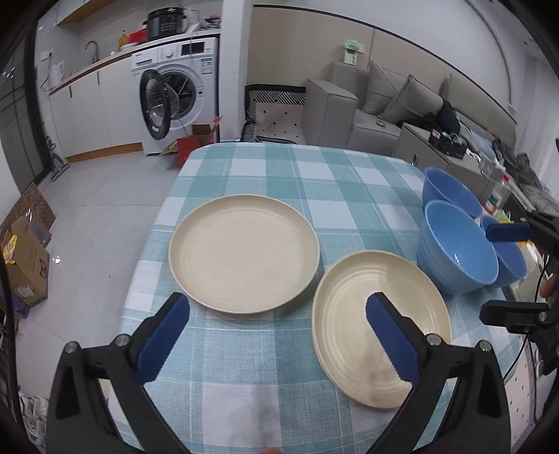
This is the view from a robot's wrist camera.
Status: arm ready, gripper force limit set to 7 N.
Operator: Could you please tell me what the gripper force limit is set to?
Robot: It is set to 7 N.
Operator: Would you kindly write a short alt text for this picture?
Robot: Robot grippers with blue fingers reach over a checked table holding cream plates and blue bowls.
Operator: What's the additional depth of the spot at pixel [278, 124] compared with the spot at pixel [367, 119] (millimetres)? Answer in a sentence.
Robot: The spot at pixel [278, 124] is farther by 547 mm.
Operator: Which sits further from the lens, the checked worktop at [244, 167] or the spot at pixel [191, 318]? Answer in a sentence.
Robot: The checked worktop at [244, 167] is deeper.
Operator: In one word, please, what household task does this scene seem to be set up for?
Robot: Table-setting
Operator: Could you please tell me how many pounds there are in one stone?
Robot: 14 pounds
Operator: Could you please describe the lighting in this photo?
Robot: The room is brightly and fairly evenly lit.
